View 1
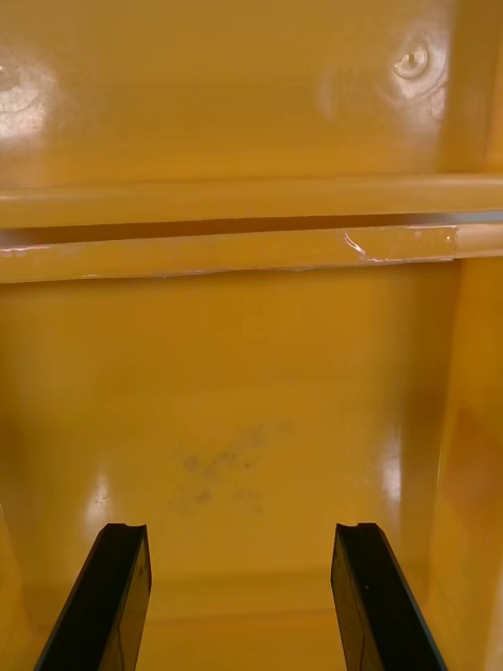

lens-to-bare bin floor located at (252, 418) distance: 0.26 meters
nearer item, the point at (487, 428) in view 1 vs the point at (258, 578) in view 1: the point at (487, 428) in view 1
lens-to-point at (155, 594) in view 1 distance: 0.30 meters
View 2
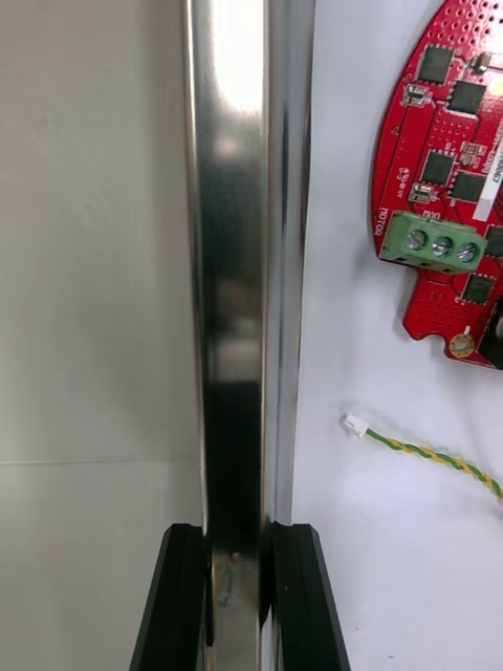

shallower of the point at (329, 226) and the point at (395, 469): the point at (329, 226)
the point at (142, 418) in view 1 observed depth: 0.26 meters
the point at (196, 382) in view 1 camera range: 0.26 meters
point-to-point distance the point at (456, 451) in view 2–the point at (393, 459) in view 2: 0.02 meters
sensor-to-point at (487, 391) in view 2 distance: 0.11 meters
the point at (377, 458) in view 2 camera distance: 0.12 meters
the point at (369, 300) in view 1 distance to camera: 0.24 meters
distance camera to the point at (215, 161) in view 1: 0.22 meters
